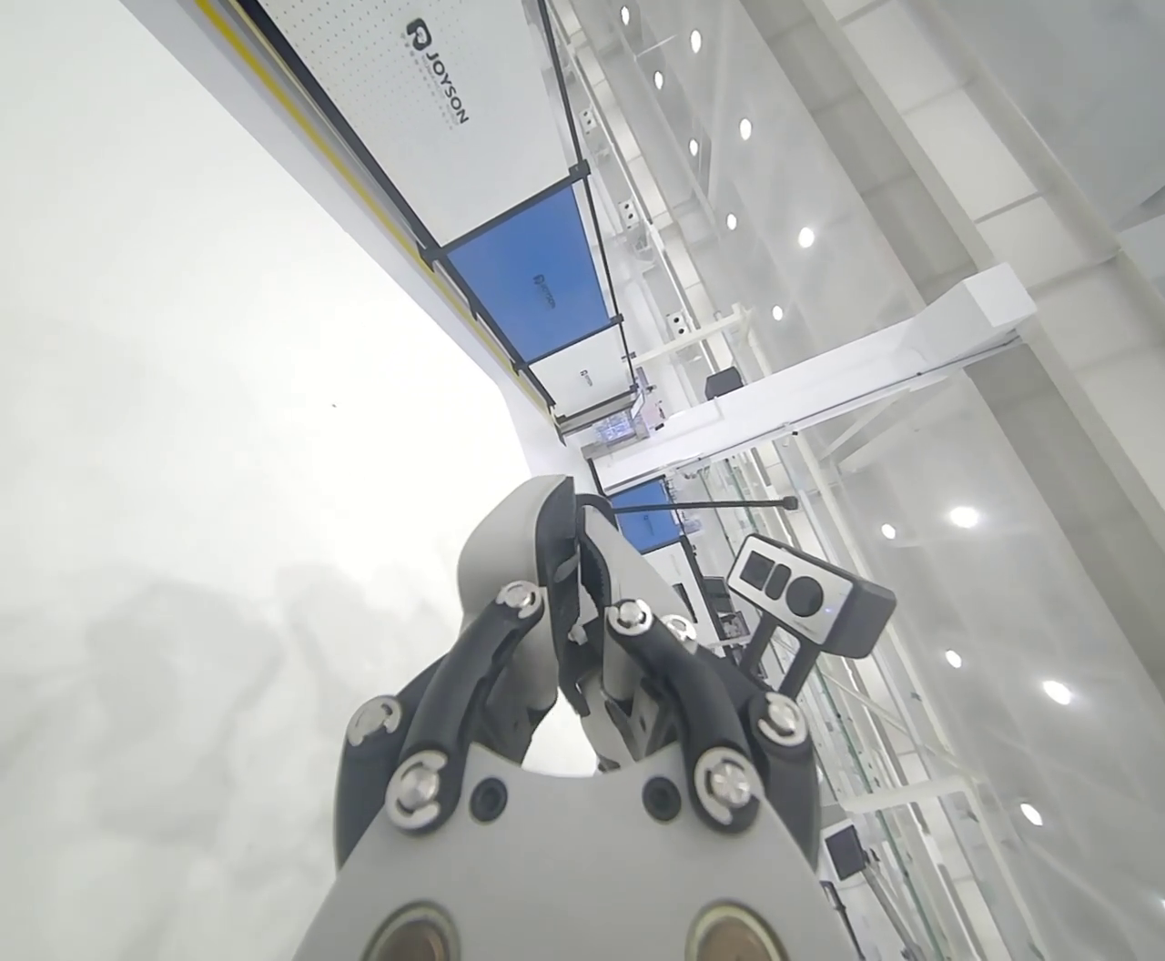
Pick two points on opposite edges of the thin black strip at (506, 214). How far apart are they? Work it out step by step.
Physical size ≈ 82.6 cm
Endpoints: (434, 258), (588, 166)
Size in the image = √((588 - 434)² + (258 - 166)²) = 179 px
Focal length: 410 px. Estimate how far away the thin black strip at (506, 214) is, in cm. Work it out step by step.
Depth = focal length · physical size / size in the image = 410 · 82.6 / 179 = 189.2 cm
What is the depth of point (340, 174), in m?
1.495
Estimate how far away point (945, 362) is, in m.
2.316
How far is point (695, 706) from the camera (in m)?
0.069
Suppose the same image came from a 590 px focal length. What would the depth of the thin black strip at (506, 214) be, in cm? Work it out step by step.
Depth = focal length · physical size / size in the image = 590 · 82.6 / 179 = 272.3 cm
